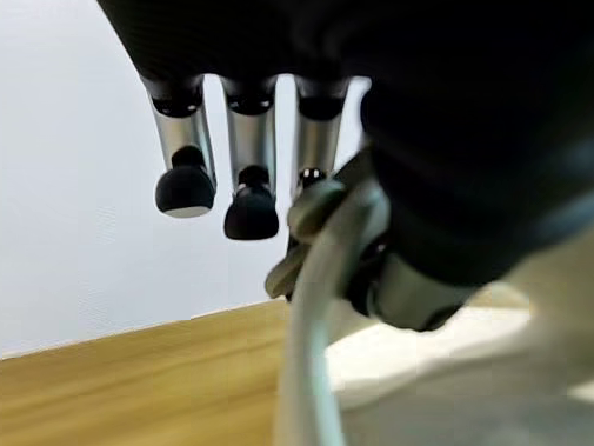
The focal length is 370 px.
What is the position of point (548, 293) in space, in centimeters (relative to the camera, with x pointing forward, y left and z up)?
(15.9, -11.4, -3.2)

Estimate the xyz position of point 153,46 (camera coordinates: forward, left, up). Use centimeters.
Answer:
(7.4, 2.8, 3.4)

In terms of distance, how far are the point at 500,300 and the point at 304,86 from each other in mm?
131

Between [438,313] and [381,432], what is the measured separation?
66 millimetres

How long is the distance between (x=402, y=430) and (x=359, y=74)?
4.49 inches

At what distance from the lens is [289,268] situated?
0.362 ft

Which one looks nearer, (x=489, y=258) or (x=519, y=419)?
(x=489, y=258)

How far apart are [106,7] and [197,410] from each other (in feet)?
0.34

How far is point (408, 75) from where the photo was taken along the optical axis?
0.05 metres

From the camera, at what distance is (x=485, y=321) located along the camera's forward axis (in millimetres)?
157

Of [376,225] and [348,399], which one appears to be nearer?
[376,225]

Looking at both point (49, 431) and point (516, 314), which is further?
point (516, 314)

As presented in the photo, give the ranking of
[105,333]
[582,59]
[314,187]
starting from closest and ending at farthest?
[582,59] < [314,187] < [105,333]

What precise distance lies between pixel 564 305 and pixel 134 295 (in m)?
0.19

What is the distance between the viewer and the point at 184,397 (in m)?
0.11

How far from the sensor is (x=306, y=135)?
0.12 meters

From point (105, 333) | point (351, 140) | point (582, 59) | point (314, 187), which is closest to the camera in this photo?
point (582, 59)

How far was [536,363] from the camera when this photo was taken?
14.8 centimetres

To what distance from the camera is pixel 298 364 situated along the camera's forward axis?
7.5 centimetres

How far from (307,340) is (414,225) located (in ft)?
0.11

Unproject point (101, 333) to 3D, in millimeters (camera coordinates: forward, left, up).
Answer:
(152, 81, -46)

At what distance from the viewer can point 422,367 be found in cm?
13.7

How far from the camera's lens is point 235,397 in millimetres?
116
